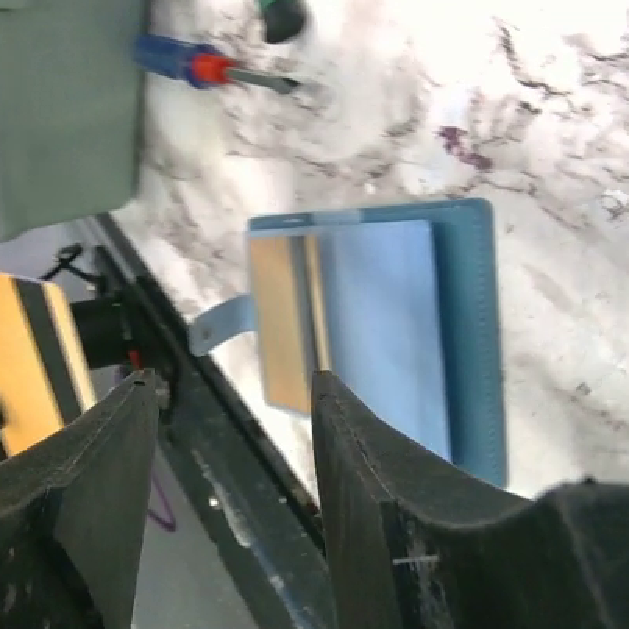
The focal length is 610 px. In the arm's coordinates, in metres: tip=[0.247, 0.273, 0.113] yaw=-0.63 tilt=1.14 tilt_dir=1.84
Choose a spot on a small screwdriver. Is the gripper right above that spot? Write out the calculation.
Small screwdriver: at (205, 66)
Spot straight below the gripper: (516, 317)
Gap right in the image ≈ -0.184 m
Gap up in the image ≈ 0.095 m
Image right, in the arm's axes = (cos(yaw), sin(yaw)) = (cos(-0.63), sin(-0.63)) = (0.808, -0.589)
Image up, in the arm's axes = (-sin(yaw), cos(yaw)) = (0.589, 0.808)
Move = gap right × image right + gap up × image up = -0.184 × (0.808, -0.589) + 0.095 × (0.589, 0.808) = (-0.093, 0.185) m
Target = tip + move = (0.247, 0.273) + (-0.093, 0.185) = (0.154, 0.458) m
Length of the move = √((-0.093)² + 0.185²) = 0.207 m
Lined up (within 0.02 m)? 0.207 ≥ 0.02, so no
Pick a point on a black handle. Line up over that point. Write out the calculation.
Black handle: at (284, 14)
Spot straight below the gripper: (516, 317)
Gap right in the image ≈ -0.114 m
Gap up in the image ≈ 0.109 m
Image right, in the arm's axes = (cos(yaw), sin(yaw)) = (cos(-0.63), sin(-0.63)) = (0.808, -0.589)
Image up, in the arm's axes = (-sin(yaw), cos(yaw)) = (0.589, 0.808)
Move = gap right × image right + gap up × image up = -0.114 × (0.808, -0.589) + 0.109 × (0.589, 0.808) = (-0.028, 0.155) m
Target = tip + move = (0.247, 0.273) + (-0.028, 0.155) = (0.219, 0.428) m
Length of the move = √((-0.028)² + 0.155²) = 0.158 m
Lined up to begin with (within 0.02 m)? 0.158 ≥ 0.02, so no
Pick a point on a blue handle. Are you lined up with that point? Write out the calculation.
Blue handle: at (166, 56)
Spot straight below the gripper: (516, 317)
Gap right in the image ≈ -0.230 m
Gap up in the image ≈ 0.105 m
Image right, in the arm's axes = (cos(yaw), sin(yaw)) = (cos(-0.63), sin(-0.63)) = (0.808, -0.589)
Image up, in the arm's axes = (-sin(yaw), cos(yaw)) = (0.589, 0.808)
Move = gap right × image right + gap up × image up = -0.230 × (0.808, -0.589) + 0.105 × (0.589, 0.808) = (-0.124, 0.220) m
Target = tip + move = (0.247, 0.273) + (-0.124, 0.220) = (0.123, 0.493) m
Length of the move = √((-0.124)² + 0.220²) = 0.253 m
Lined up (within 0.02 m)? 0.253 ≥ 0.02, so no
